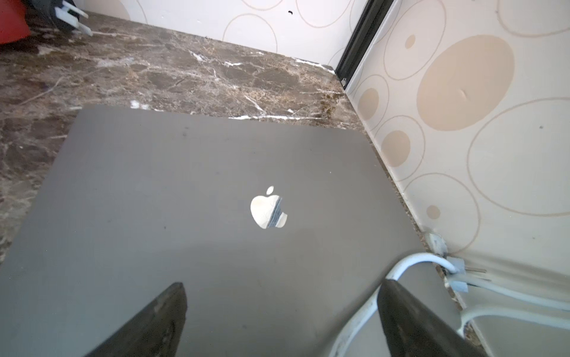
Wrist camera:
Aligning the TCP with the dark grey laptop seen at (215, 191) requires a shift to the left.
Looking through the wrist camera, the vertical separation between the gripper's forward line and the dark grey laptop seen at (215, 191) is 0.3 centimetres up.
